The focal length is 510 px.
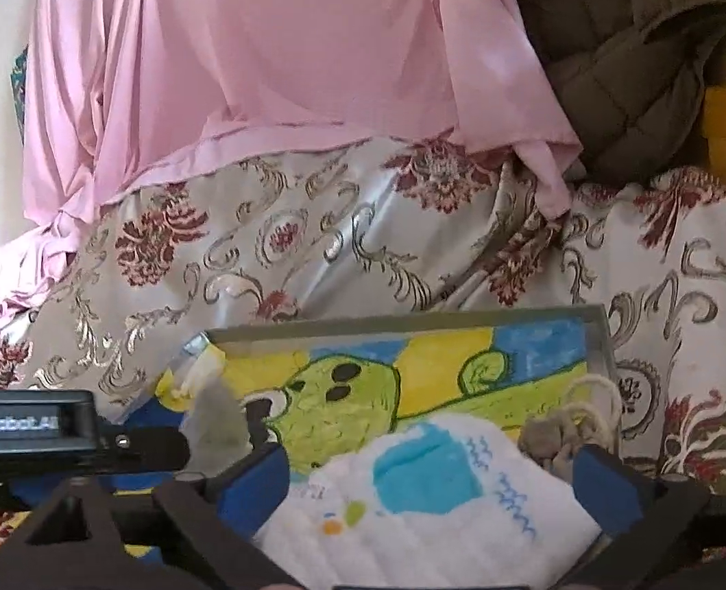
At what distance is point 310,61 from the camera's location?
2.756ft

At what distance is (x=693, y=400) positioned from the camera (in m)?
0.19

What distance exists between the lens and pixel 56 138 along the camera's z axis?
96.2 cm

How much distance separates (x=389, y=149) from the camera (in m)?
0.59

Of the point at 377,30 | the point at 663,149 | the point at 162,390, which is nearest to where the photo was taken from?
the point at 162,390

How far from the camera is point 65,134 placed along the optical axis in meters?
0.97

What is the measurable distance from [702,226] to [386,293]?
0.27 m

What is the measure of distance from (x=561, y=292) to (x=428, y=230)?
142mm

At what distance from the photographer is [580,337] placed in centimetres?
31.9

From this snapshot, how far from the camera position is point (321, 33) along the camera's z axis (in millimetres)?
830

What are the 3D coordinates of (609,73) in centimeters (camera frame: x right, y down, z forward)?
(26.0, -24.8, 47.1)

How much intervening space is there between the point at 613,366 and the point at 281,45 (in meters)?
0.82

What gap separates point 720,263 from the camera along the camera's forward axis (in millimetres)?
237

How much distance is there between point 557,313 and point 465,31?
1.334 feet

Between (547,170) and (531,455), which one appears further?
(547,170)

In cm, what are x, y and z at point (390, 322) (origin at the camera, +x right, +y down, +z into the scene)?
(2.1, 2.1, 39.9)

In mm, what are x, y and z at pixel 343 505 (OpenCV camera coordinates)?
(-9, 76, 173)

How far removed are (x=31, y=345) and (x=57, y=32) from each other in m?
0.84

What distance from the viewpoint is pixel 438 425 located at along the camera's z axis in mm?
209

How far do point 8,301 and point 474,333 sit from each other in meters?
0.70

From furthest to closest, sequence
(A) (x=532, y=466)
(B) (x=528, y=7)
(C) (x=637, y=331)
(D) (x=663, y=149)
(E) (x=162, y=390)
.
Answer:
(B) (x=528, y=7) → (D) (x=663, y=149) → (E) (x=162, y=390) → (C) (x=637, y=331) → (A) (x=532, y=466)

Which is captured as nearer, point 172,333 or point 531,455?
point 531,455

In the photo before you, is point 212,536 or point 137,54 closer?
point 212,536
